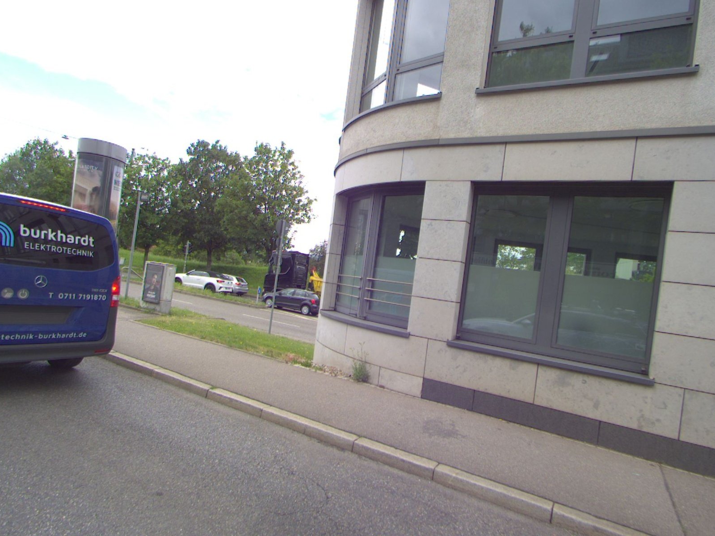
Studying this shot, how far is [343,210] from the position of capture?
7739mm

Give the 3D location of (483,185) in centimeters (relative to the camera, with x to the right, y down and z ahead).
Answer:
(161, -101, 570)

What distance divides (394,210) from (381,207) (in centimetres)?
292

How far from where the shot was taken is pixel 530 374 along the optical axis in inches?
201

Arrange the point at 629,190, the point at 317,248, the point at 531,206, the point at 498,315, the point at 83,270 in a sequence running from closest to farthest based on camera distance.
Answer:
the point at 83,270 < the point at 629,190 < the point at 498,315 < the point at 531,206 < the point at 317,248

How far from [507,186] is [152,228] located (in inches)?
1512

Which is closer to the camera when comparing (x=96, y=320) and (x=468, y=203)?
(x=96, y=320)

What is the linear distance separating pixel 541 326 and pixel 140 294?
362 inches

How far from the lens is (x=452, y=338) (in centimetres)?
559

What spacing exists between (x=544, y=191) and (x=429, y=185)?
4.66 feet

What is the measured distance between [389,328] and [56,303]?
3.90m

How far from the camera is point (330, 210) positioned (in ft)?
25.9

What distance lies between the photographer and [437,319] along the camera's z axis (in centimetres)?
571

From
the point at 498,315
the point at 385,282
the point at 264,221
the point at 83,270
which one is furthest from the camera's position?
the point at 264,221

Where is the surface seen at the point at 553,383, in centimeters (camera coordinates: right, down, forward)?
(220, 126, 498)

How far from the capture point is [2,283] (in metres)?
3.89

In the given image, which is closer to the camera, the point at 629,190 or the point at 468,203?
the point at 629,190

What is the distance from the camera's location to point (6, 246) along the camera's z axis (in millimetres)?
3894

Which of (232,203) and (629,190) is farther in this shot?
(232,203)

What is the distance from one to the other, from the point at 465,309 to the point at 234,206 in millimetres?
28624

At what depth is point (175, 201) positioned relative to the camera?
137 ft

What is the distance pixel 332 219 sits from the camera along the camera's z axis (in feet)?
26.0

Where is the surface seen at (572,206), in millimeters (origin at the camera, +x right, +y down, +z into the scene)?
(2516, -692, 5223)
